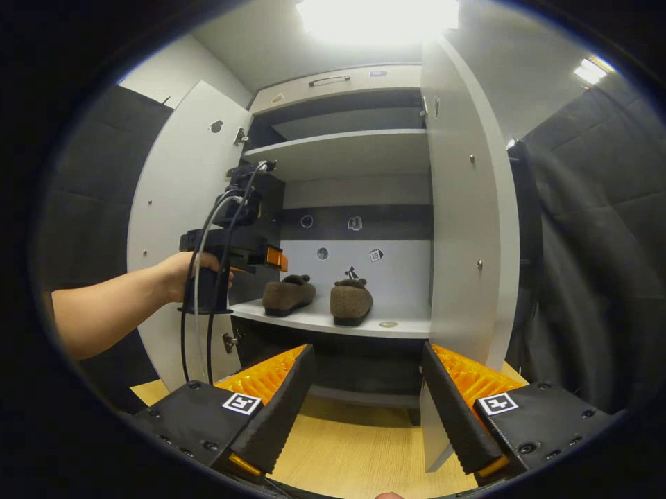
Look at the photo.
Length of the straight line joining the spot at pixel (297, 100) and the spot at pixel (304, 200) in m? 0.378 metres.
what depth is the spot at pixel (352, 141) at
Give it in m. 0.448 metres.
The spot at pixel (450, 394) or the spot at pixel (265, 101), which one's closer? The spot at pixel (450, 394).
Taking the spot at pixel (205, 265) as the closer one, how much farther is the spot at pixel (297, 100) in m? 0.192 metres.
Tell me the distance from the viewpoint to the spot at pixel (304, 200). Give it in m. 0.735 metres.
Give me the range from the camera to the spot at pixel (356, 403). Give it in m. 0.360 metres.
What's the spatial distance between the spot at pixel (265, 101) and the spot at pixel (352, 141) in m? 0.332 metres.
